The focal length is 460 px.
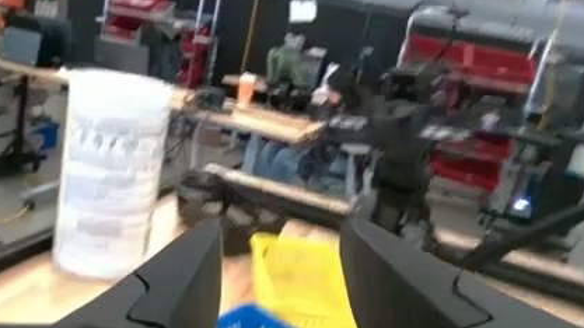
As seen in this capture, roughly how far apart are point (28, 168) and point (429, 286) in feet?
10.787

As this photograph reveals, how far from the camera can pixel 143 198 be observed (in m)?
0.466

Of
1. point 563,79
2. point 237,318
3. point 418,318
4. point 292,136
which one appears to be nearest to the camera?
point 418,318

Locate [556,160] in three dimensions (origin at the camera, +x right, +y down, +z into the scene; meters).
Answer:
(2.008, -0.028, 3.678)

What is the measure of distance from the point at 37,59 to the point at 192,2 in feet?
7.077

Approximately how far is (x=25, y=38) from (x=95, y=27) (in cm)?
192.6

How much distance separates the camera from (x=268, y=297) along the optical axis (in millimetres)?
413

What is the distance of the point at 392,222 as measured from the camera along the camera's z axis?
29.87 inches

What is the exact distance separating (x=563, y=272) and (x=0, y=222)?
239.1 centimetres

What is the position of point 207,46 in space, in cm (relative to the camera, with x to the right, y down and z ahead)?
(-79.7, -110.1, 419.9)

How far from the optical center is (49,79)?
2271mm

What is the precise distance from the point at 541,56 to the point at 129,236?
416.0cm

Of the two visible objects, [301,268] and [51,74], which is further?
[51,74]

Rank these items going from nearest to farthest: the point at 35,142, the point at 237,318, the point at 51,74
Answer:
the point at 237,318 < the point at 51,74 < the point at 35,142

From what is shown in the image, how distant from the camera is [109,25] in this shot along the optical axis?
407.2 centimetres

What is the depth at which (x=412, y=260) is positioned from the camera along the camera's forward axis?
8.1 cm

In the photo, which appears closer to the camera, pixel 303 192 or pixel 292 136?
pixel 303 192

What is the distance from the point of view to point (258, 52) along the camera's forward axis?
4.151 m

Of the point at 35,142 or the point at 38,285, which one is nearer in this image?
the point at 38,285

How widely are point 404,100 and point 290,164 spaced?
1.855 metres

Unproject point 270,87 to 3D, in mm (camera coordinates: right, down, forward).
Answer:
(-143, -492, 2924)

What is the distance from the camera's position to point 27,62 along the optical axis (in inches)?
90.74

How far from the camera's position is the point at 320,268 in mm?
557
